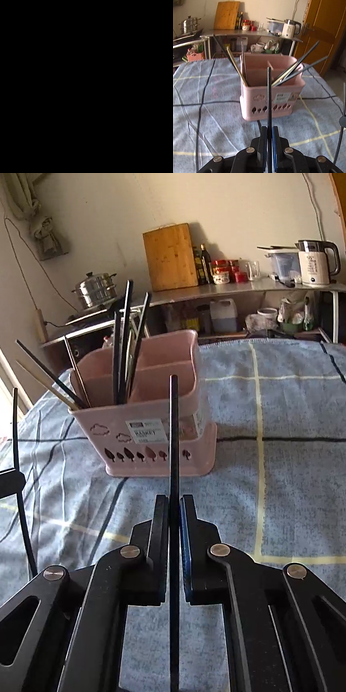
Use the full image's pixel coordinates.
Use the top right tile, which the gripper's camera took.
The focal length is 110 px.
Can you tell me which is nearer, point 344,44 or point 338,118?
point 338,118

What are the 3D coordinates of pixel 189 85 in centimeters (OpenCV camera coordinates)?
(-27.2, -1.3, 34.5)

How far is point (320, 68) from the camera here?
1666 mm

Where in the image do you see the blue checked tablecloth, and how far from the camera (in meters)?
[202, 122], 0.240 meters

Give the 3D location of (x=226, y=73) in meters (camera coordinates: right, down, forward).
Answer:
(-0.139, -0.058, 0.425)

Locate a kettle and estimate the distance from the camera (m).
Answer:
[291, 27], 1.072 m

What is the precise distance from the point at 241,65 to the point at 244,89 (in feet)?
0.178

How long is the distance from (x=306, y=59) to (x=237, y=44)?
104.8 centimetres

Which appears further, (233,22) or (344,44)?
(344,44)

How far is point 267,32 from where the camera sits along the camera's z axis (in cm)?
127.9

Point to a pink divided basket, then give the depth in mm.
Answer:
[251,102], 233 mm

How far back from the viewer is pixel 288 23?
105.9 cm

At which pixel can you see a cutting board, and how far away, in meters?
[227,15], 1.173 meters

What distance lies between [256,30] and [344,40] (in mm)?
2621

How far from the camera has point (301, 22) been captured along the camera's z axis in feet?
4.686

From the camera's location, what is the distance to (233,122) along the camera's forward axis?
256 millimetres

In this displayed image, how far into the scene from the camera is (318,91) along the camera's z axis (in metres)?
0.403

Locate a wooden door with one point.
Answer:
(326,24)

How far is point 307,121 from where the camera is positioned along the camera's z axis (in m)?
0.279

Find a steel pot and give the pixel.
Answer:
[189,24]

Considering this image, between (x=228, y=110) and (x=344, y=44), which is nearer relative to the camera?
(x=228, y=110)

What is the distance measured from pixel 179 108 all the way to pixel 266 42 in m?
1.528

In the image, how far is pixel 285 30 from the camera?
43.86 inches
